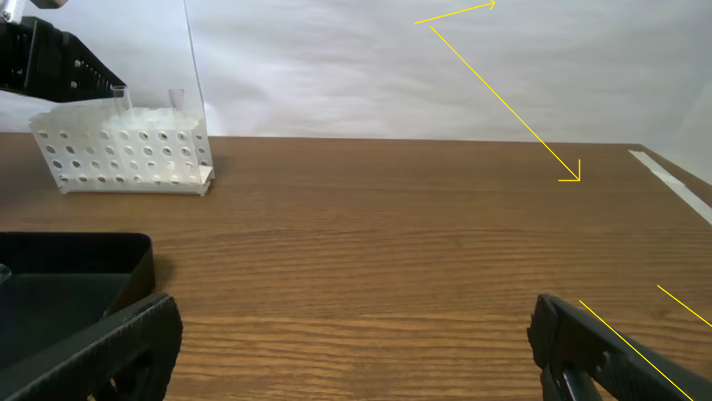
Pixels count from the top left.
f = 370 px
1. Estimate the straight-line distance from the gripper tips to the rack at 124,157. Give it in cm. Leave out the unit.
43.4
